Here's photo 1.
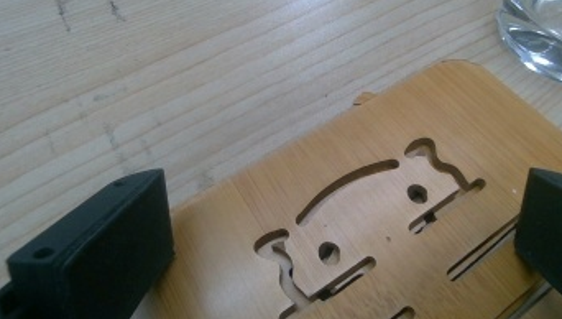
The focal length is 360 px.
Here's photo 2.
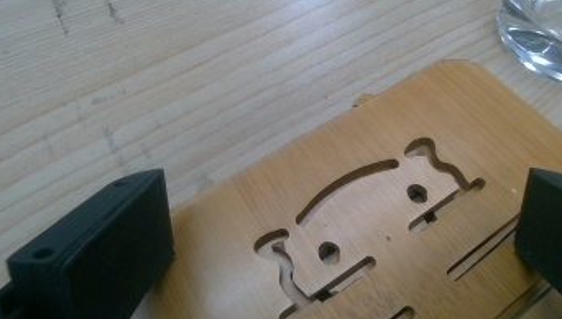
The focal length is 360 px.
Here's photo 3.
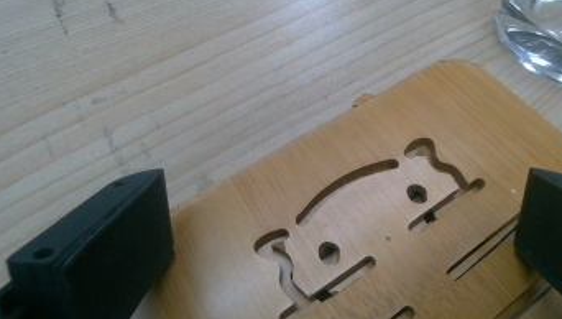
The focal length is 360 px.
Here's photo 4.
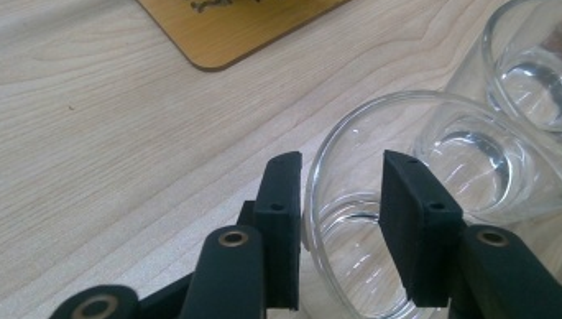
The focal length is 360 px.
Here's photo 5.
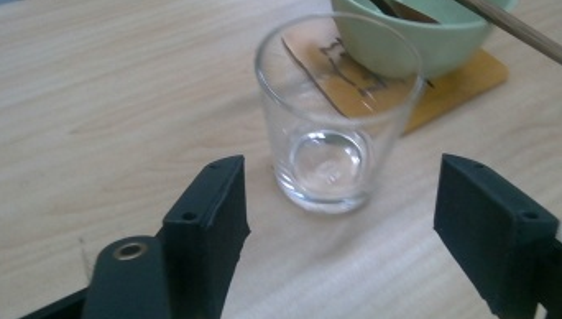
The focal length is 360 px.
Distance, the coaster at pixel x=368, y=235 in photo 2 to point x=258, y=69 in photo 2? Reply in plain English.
The coaster at pixel x=368, y=235 in photo 2 and point x=258, y=69 in photo 2 sit about 3.1 in from each other.

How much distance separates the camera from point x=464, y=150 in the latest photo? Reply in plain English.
The distance between the lens and point x=464, y=150 in the latest photo is 9.0 in.

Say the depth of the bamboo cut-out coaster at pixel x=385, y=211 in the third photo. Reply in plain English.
The depth of the bamboo cut-out coaster at pixel x=385, y=211 in the third photo is 4.0 in.

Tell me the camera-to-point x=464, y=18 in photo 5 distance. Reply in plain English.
In camera coordinates, point x=464, y=18 in photo 5 has a depth of 10.3 in.

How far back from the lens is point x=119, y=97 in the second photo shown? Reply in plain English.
Relative to the camera, point x=119, y=97 in the second photo shown sits at a depth of 5.4 in.

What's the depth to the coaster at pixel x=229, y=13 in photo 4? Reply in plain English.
From the lens, the coaster at pixel x=229, y=13 in photo 4 is about 8.4 in away.

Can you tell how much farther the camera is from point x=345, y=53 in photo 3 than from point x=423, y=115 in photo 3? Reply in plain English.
The depth of point x=345, y=53 in photo 3 exceeds that of point x=423, y=115 in photo 3 by 1.1 in.

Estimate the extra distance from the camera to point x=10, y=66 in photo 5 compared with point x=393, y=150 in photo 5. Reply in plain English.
The additional distance from the camera to point x=10, y=66 in photo 5, beyond point x=393, y=150 in photo 5, is 2.2 in.

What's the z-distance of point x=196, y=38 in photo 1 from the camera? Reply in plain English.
Seen from the camera, point x=196, y=38 in photo 1 lies at a depth of 6.0 in.

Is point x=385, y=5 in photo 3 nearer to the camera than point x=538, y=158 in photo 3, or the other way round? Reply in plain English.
From the camera's viewpoint, the closer of point x=538, y=158 in photo 3 and point x=385, y=5 in photo 3 is point x=538, y=158 in photo 3.

